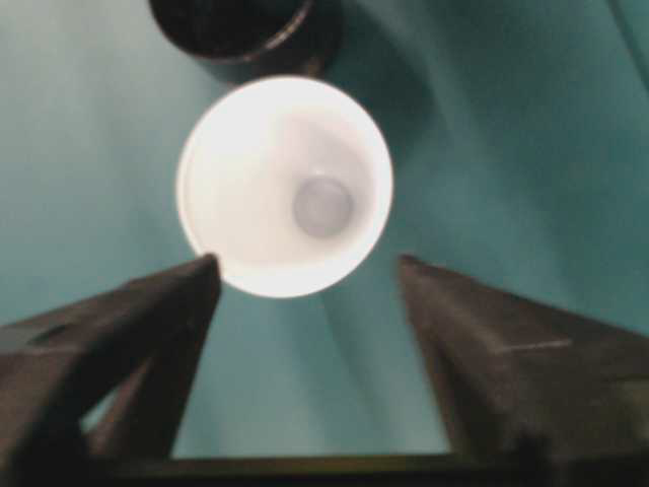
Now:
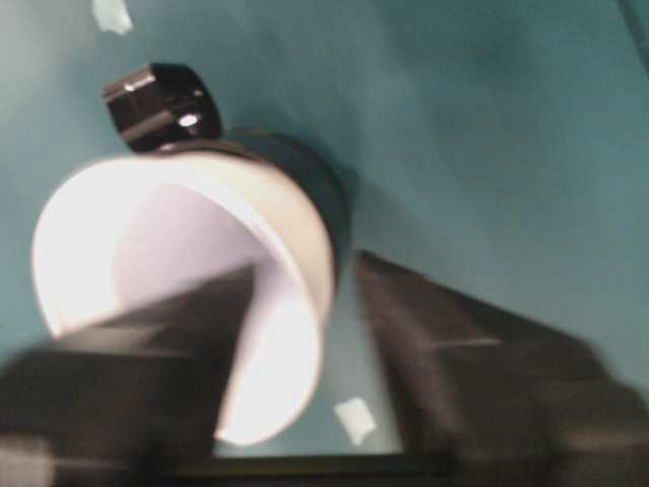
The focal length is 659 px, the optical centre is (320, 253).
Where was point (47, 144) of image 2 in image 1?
out of view
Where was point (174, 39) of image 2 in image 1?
out of view
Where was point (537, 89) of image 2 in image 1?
out of view
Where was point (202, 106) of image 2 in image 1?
out of view
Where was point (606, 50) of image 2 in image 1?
out of view
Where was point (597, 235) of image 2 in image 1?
[535, 47]
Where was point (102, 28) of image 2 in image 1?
out of view
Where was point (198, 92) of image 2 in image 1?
out of view
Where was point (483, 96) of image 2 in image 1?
out of view
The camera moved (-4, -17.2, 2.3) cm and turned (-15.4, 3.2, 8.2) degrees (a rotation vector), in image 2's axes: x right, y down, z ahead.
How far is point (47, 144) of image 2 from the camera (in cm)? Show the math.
Same point in image 1: out of view, so can't triangulate
Depth by eye ≈ 25.6 cm
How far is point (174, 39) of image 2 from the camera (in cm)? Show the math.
Same point in image 1: out of view, so can't triangulate
Depth by eye ≈ 23.8 cm
